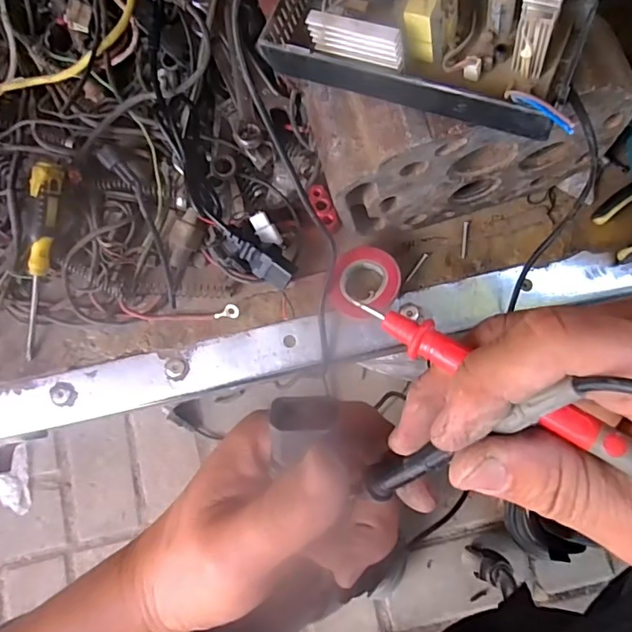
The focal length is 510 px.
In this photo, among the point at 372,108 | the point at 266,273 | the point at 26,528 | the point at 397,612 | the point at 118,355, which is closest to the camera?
the point at 372,108

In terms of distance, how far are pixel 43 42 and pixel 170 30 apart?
0.13 m

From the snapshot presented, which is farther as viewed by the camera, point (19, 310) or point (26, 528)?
point (26, 528)

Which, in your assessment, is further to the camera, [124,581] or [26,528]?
[26,528]

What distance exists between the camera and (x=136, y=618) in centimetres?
21.1

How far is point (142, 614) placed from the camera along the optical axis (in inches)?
8.27

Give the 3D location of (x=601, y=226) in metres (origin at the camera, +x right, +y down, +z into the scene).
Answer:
(0.236, -0.074, 0.398)

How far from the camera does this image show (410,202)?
0.37 m

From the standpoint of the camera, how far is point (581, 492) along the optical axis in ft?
0.43

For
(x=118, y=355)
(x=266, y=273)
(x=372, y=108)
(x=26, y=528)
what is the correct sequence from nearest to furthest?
(x=372, y=108) → (x=266, y=273) → (x=118, y=355) → (x=26, y=528)

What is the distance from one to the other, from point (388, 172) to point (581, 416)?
0.21 m

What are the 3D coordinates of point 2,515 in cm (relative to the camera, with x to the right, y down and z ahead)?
(-43.2, 27.4, 79.2)

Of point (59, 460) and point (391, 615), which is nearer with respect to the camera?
point (391, 615)

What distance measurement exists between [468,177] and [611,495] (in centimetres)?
26.6

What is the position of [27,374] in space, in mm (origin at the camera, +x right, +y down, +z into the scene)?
(-245, 47, 476)

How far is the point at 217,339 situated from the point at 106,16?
11.79 inches

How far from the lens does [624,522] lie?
0.13 metres

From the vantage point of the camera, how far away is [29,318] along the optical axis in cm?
47.6

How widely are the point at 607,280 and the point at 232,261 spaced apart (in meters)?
0.31

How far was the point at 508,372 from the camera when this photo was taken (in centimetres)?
12.3

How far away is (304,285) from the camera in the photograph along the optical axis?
1.436ft

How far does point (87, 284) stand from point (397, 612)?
0.55 metres

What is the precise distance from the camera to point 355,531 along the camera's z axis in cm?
20.2
